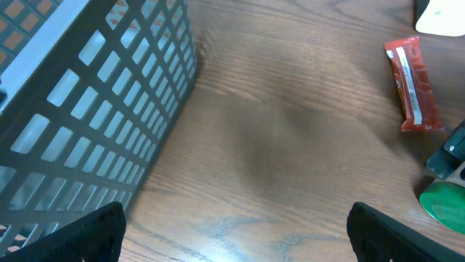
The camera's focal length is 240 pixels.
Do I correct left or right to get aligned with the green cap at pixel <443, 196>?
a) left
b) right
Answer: b
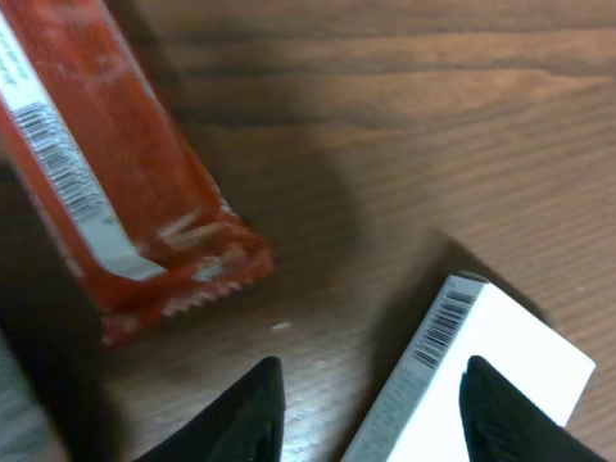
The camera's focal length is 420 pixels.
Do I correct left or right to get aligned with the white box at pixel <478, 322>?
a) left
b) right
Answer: b
